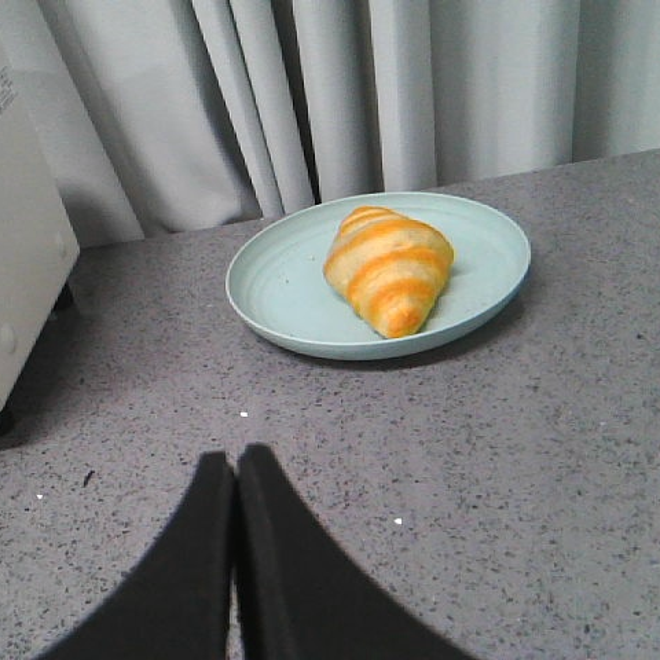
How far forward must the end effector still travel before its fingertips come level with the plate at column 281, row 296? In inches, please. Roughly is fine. About 14 inches along the axis.
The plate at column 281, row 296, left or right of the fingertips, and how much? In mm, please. Maybe 35 millimeters to the right.
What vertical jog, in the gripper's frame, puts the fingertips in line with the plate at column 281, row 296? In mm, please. Go 85 millimeters down.
